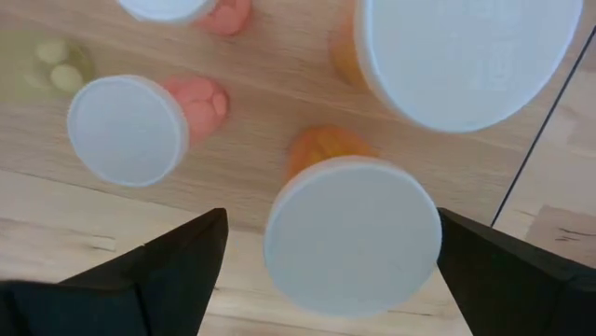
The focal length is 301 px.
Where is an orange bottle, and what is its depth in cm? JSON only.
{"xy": [353, 244], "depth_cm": 8.5}
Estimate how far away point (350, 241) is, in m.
0.085
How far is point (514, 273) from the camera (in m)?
0.069
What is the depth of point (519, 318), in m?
0.067
